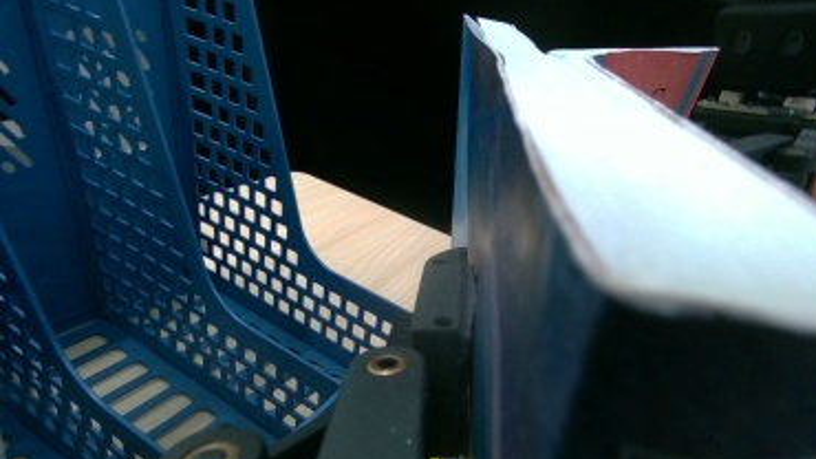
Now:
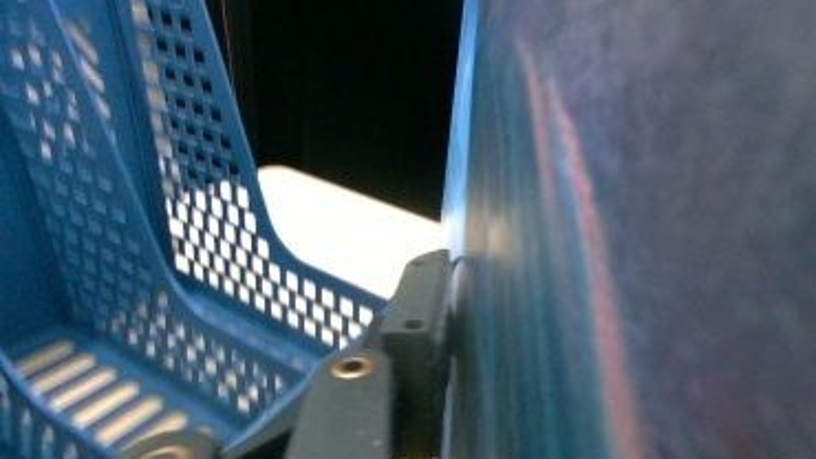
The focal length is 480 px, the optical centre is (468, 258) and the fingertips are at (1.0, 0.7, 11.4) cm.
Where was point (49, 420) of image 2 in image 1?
[98, 409]
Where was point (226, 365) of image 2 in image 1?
[254, 365]
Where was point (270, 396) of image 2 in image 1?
[296, 397]
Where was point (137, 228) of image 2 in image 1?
[183, 233]
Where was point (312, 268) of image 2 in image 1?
[339, 277]
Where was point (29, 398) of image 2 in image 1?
[81, 385]
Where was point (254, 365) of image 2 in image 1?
[281, 366]
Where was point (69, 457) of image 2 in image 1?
[114, 448]
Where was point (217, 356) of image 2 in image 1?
[246, 356]
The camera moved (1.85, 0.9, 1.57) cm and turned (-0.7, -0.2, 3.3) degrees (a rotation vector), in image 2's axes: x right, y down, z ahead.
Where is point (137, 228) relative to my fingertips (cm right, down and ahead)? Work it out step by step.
Match in image 1: (183, 233)
Lens distortion: small
With the camera's turn undone = (183, 233) rotated by (0.7, 0.2, -3.3) degrees = (184, 244)
Shift in x = 184 - 137 = 47 px
Pixels from centre = 184 - 468 = -284 px
Depth = (focal length * move right - pixels from centre * move ahead) / shift = (480 * 1.85 - (-284) * 1.57) / 47 = (888 - (-445.88)) / 47 = 1333.88 / 47 = 28.4 cm
Right of the camera: about -19.8 cm
Down from the camera: about -1.8 cm
Offset = (right, down, depth) - fingertips = (-19.8, -1.8, 28.4) - (1.0, 0.7, 11.4) = (-20.8, -2.5, 17.0) cm
If I closed now, would that point be between the fingertips? no
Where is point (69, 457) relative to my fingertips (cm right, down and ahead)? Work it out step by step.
Match in image 1: (114, 448)
Lens distortion: small
With the camera's turn undone = (114, 448) rotated by (0.7, 0.2, -3.3) degrees = (130, 461)
Shift in x = 130 - 69 = 61 px
Pixels from centre = 130 - 468 = -338 px
Depth = (focal length * move right - pixels from centre * move ahead) / shift = (480 * 1.85 - (-338) * 1.57) / 61 = (888 - (-530.66)) / 61 = 1418.66 / 61 = 23.3 cm
Right of the camera: about -19.6 cm
Down from the camera: about 9.8 cm
Offset = (right, down, depth) - fingertips = (-19.6, 9.8, 23.3) - (1.0, 0.7, 11.4) = (-20.6, 9.1, 11.9) cm
If I closed now, would that point be between the fingertips? no
